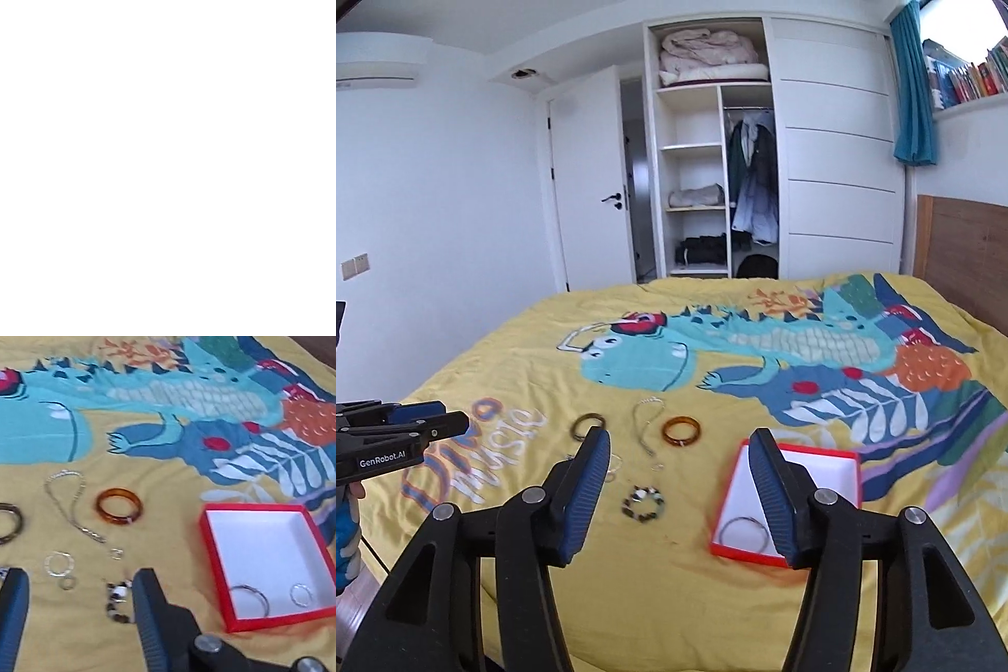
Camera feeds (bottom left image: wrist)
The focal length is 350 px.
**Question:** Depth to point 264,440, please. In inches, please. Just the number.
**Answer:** 31.9

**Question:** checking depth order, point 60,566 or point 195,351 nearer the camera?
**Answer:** point 60,566

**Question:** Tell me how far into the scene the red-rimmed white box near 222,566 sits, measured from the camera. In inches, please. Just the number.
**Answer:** 18.6

